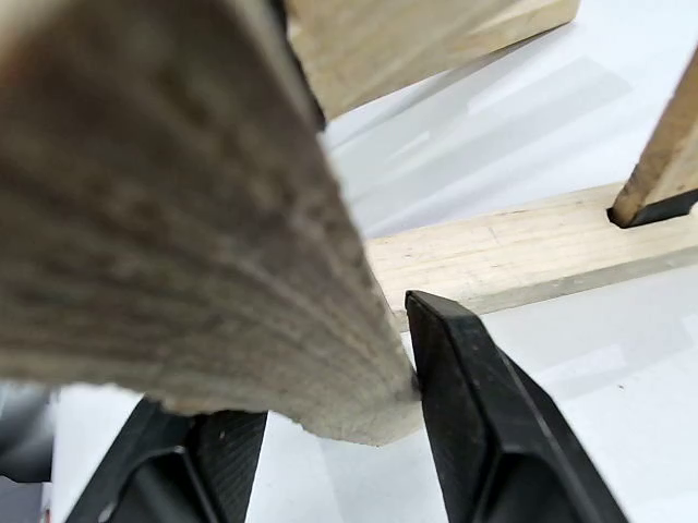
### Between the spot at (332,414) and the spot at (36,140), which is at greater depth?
the spot at (332,414)

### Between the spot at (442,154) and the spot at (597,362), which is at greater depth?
the spot at (442,154)

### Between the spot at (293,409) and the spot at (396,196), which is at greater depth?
the spot at (396,196)

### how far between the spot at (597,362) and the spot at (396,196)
14.7 centimeters

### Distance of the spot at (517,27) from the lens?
25.5 centimeters

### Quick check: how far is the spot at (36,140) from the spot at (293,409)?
5.6 centimeters

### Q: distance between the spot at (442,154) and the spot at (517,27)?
12.7 centimeters

